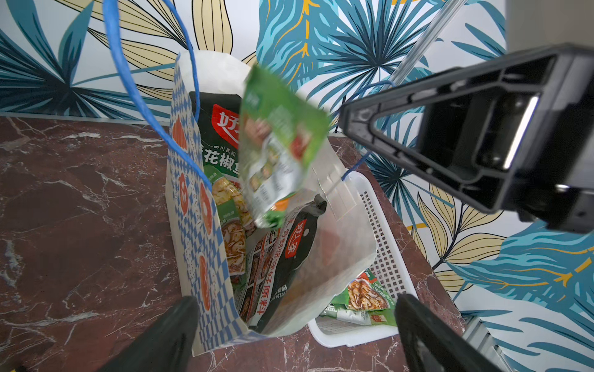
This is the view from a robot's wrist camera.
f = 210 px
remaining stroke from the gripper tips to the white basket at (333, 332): 5.5 inches.
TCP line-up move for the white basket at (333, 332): Right: 2.4 inches / down: 10.5 inches.
